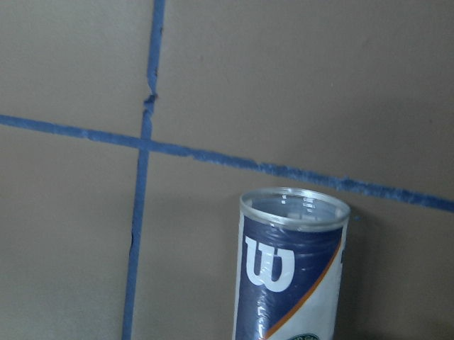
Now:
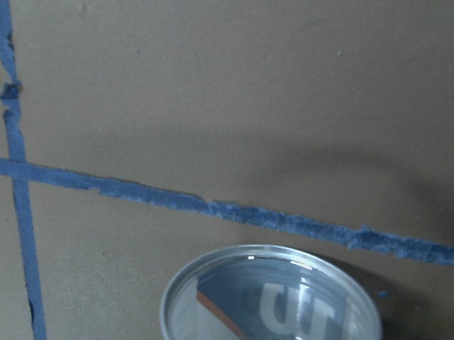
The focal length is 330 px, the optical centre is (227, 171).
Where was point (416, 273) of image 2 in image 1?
[374, 204]
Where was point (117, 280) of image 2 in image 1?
[196, 215]
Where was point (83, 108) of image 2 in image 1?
[191, 109]
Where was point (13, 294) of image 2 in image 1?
[123, 228]
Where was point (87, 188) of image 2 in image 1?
[186, 156]
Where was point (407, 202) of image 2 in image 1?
[368, 162]
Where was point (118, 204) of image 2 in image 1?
[204, 165]
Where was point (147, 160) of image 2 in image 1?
[225, 139]
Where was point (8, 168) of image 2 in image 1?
[138, 144]
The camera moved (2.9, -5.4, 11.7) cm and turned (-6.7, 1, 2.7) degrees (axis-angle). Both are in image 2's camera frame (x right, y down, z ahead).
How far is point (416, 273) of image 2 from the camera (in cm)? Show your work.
Same point in image 1: (374, 204)
Lens distortion: small
Without the rotation = (374, 204) rotated by (6.7, -1, -2.7) degrees = (367, 158)
Disparity in y = 158 - 273 = -115 px
Pixels from centre = 158 - 171 = -13 px
Depth = (focal length * move down - pixels from centre * move ahead) / disparity = (330 * (-5.4) - (-13) * 11.7) / (-115) = (-1782 - (-152.1)) / (-115) = -1629.9 / (-115) = 14.2 cm
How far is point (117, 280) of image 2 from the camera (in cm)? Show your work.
Same point in image 1: (196, 215)
Lens distortion: small
Without the rotation = (196, 215) rotated by (6.7, -1, -2.7) degrees = (192, 178)
Disparity in y = 178 - 280 = -102 px
Pixels from centre = 178 - 171 = 7 px
Depth = (focal length * move down - pixels from centre * move ahead) / disparity = (330 * (-5.4) - 7 * 11.7) / (-102) = (-1782 - 81.9) / (-102) = -1863.9 / (-102) = 18.3 cm
